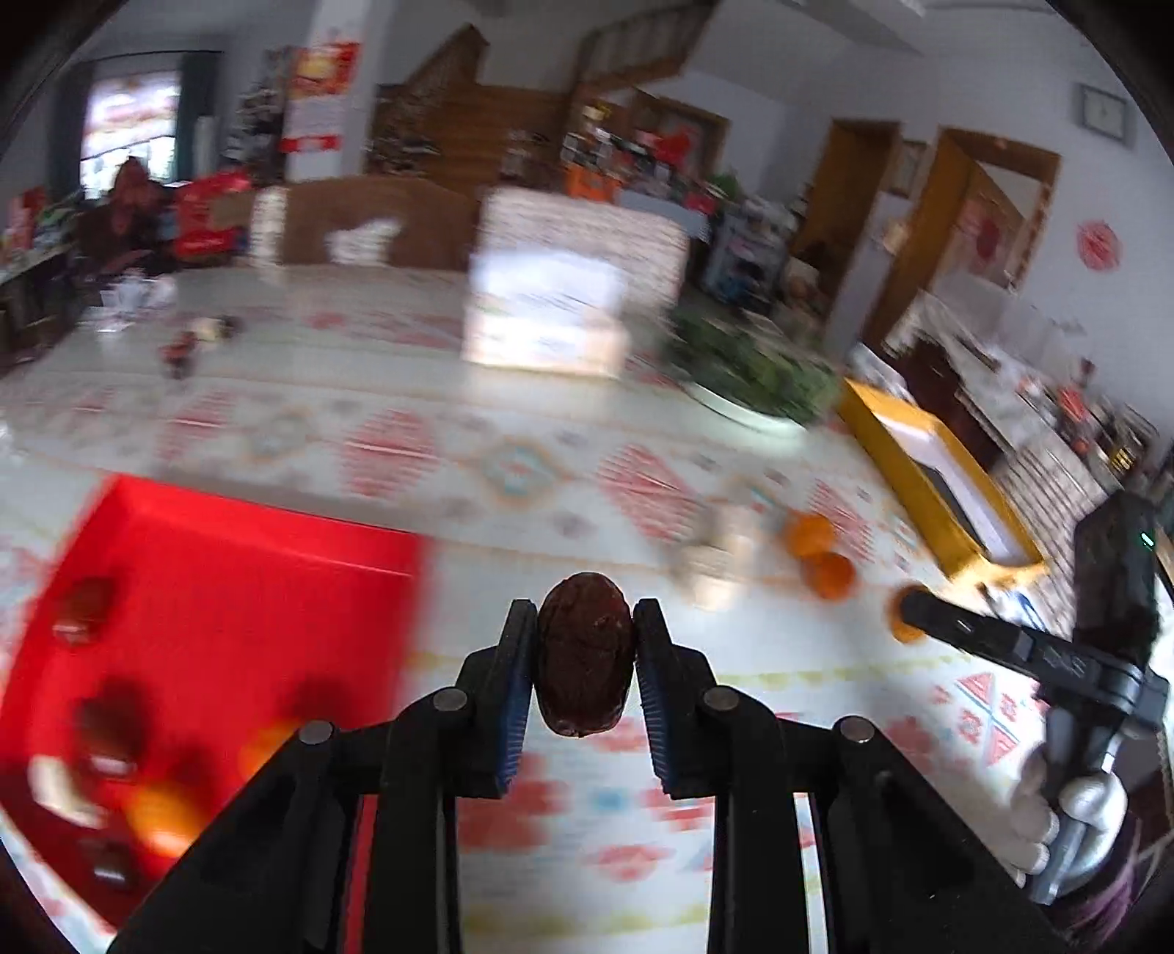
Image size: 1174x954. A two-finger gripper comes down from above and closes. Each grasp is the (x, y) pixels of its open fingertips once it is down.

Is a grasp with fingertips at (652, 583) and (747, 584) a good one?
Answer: Yes

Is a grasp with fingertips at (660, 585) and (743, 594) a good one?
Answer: Yes

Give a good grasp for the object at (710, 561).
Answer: [[663, 556], [740, 609]]

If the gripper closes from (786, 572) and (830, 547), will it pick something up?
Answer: Yes

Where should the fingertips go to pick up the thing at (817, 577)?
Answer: [[769, 529], [856, 580]]

